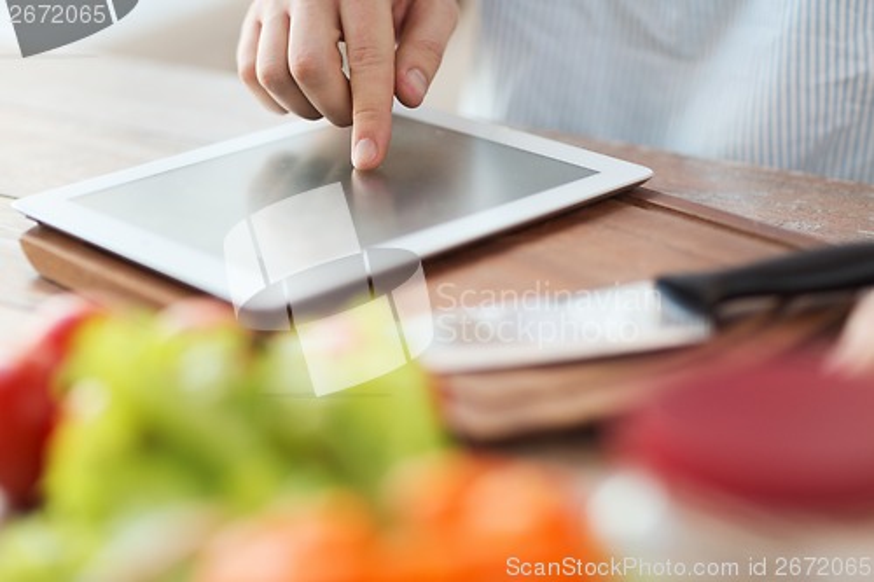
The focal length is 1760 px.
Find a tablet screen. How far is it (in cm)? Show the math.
Location: (322, 159)
Edges: (74, 201), (591, 170)
Apparent size = sqrt((591 - 74)**2 + (201 - 170)**2) = 518 px
True size ~ 23.8 cm
Depth = focal length * true size / apparent size = 1760 * 23.8 / 518 = 80.9 cm
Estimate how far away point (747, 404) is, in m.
0.52
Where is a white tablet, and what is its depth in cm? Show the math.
Location: (313, 156)
Edges: (25, 214), (649, 172)
Apparent size = sqrt((649 - 25)**2 + (214 - 172)**2) = 625 px
True size ~ 28.3 cm
Depth = focal length * true size / apparent size = 1760 * 28.3 / 625 = 79.7 cm
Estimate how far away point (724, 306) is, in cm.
67.2
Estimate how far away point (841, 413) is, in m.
0.52
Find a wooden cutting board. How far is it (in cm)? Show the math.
Location: (539, 266)
Edges: (35, 266), (839, 308)
Apparent size = sqrt((839 - 35)**2 + (308 - 266)**2) = 805 px
True size ~ 33.3 cm
Depth = focal length * true size / apparent size = 1760 * 33.3 / 805 = 72.8 cm
